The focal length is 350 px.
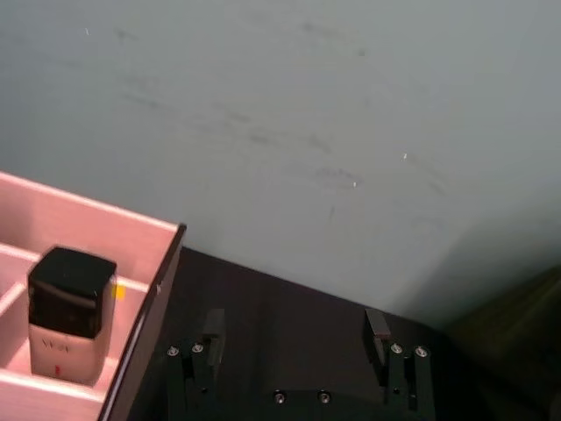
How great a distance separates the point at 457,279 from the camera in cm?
46.4

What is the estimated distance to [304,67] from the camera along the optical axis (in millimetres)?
337

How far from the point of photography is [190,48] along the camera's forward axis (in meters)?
0.337

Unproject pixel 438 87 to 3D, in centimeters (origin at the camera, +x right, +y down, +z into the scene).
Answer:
(15.8, -12.2, 33.8)

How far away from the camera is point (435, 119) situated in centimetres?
35.5

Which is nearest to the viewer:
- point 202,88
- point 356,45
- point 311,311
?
point 356,45

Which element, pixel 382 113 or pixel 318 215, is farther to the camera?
pixel 318 215

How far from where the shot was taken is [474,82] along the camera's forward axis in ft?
1.093

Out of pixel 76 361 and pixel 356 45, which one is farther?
pixel 356 45

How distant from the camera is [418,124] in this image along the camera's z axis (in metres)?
0.359

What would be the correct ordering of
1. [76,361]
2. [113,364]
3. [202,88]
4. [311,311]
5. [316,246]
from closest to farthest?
[76,361] → [113,364] → [202,88] → [311,311] → [316,246]

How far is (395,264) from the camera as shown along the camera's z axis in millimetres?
457

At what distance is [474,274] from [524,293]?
72 mm

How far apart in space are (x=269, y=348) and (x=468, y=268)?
28.5cm

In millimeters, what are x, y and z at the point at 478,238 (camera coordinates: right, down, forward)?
(250, 34, 428)

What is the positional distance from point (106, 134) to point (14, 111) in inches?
4.09

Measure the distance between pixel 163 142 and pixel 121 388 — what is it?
0.275m

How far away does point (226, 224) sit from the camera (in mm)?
443

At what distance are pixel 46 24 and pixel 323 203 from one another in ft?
1.119

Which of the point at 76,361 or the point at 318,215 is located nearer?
the point at 76,361

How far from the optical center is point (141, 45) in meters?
0.338

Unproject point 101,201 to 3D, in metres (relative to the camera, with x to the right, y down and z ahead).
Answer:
(-0.225, -0.012, 0.438)

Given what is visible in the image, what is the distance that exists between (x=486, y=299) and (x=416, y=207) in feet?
0.639
